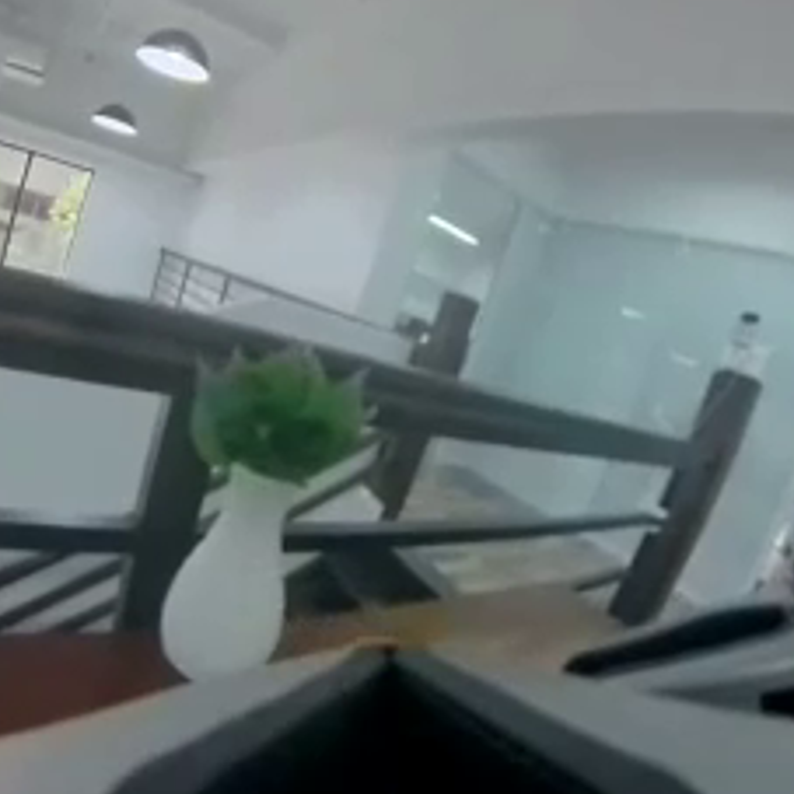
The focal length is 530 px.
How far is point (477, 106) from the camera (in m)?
2.54
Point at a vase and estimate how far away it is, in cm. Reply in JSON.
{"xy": [222, 606], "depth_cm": 38.9}
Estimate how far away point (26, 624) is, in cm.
186.7
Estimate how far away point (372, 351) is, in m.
2.59
